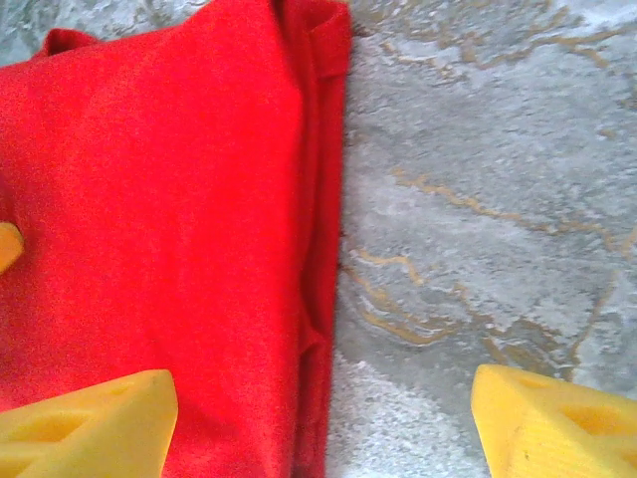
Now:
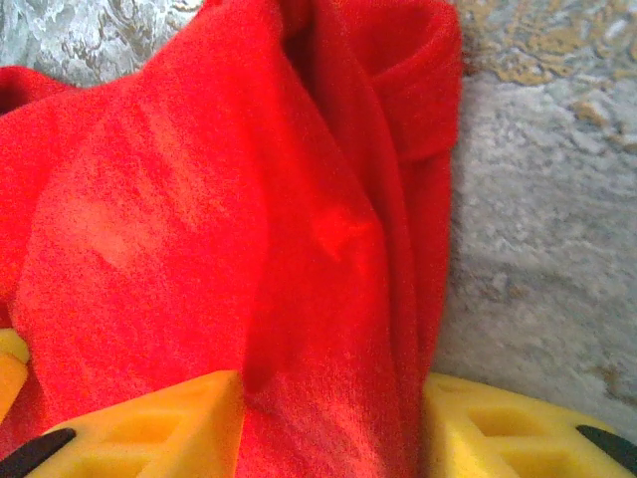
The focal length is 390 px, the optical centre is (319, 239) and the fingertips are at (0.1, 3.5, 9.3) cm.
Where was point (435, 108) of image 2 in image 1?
[337, 48]
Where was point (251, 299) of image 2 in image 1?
[227, 166]
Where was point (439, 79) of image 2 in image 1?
[339, 33]
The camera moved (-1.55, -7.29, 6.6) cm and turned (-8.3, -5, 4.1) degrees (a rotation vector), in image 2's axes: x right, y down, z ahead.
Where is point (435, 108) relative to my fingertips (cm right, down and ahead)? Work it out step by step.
Match in image 1: (337, 48)
Lens distortion: small
Without the rotation = (337, 48) rotated by (8.3, 5, -4.1) degrees = (357, -32)
Disparity in y = -32 - 108 = -140 px
Pixels from centre = -32 - 239 = -271 px
Depth = (focal length × move down - pixels from centre × move ahead) / disparity = (390 × (-7.29) - (-271) × 6.6) / (-140) = (-2843.1 - (-1788.6)) / (-140) = -1054.5 / (-140) = 7.5 cm
Right of the camera = (x - centre x) × depth / focal length = (435 - 319) × 7.5 / 390 = 2.2 cm
Down from the camera = (y - centre y) × depth / focal length = (108 - 239) × 7.5 / 390 = -2.5 cm
From the fingertips = (right, down, depth) - fingertips = (2.2, -2.5, 7.5) - (0.1, 3.5, 9.3) = (2.1, -6.0, -1.8) cm
If I closed now, would that point be between the fingertips? no
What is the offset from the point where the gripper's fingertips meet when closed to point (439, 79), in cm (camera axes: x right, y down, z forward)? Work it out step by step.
Match in image 1: (339, 33)
Lens distortion: small
Without the rotation = (339, 33) rotated by (8.3, 5, -4.1) degrees = (358, -50)
Disparity in y = -50 - 79 = -129 px
Pixels from centre = -50 - 239 = -289 px
Depth = (focal length × move down - pixels from centre × move ahead) / disparity = (390 × (-7.29) - (-289) × 6.6) / (-129) = (-2843.1 - (-1907.4)) / (-129) = -935.7 / (-129) = 7.3 cm
Right of the camera = (x - centre x) × depth / focal length = (439 - 319) × 7.3 / 390 = 2.2 cm
Down from the camera = (y - centre y) × depth / focal length = (79 - 239) × 7.3 / 390 = -3.0 cm
From the fingertips = (right, down, depth) - fingertips = (2.2, -3.0, 7.3) - (0.1, 3.5, 9.3) = (2.1, -6.5, -2.0) cm
If I closed now, would that point be between the fingertips? no
